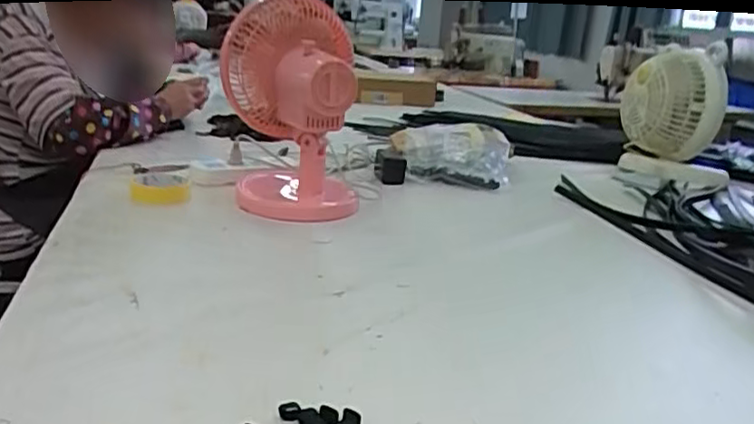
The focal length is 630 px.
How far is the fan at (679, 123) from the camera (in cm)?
125.2
